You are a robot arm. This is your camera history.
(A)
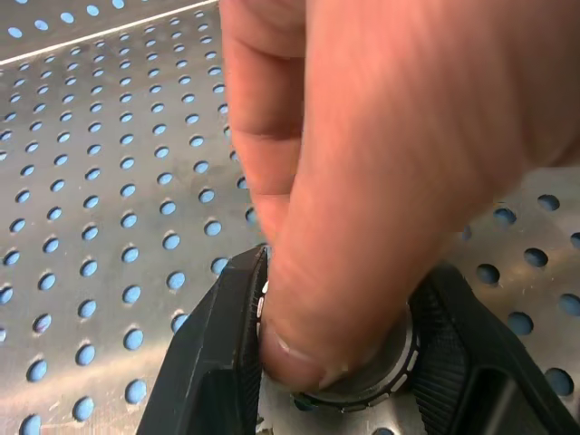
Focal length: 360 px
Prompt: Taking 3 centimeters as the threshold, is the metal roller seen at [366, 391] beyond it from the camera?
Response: Yep.

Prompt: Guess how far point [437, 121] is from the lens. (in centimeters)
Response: 4.4

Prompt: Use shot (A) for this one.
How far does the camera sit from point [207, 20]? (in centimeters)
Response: 22.0

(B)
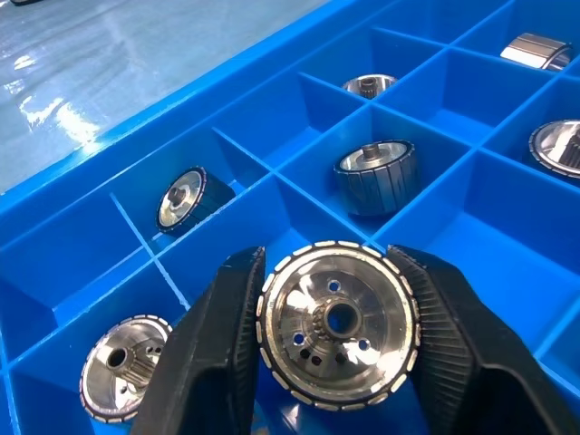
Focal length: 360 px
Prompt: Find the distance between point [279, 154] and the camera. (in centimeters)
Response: 19.5

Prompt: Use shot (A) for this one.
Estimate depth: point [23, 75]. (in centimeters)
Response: 22.1

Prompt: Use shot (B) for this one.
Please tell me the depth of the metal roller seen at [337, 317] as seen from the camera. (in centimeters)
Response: 7.9

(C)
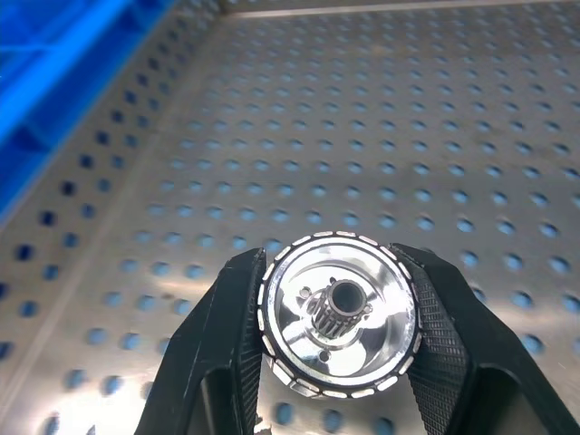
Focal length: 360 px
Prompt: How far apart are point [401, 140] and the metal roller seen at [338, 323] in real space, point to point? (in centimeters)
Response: 14.6

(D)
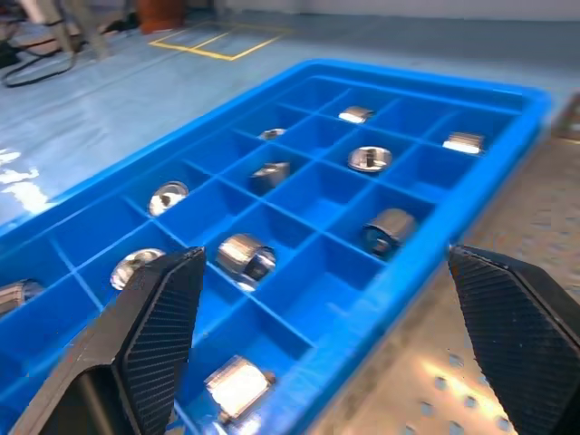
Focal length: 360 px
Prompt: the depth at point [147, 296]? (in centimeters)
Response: 7.0

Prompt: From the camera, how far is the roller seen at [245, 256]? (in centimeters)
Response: 21.7

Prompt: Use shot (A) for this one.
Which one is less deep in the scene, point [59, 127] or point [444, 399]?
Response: point [444, 399]

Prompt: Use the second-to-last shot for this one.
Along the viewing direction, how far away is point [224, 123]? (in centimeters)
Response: 22.4

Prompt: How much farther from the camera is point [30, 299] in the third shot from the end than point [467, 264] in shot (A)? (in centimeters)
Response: 3.1

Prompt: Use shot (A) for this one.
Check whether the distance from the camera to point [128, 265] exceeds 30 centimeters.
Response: Nope.

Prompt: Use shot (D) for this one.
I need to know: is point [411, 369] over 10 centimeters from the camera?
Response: Yep.

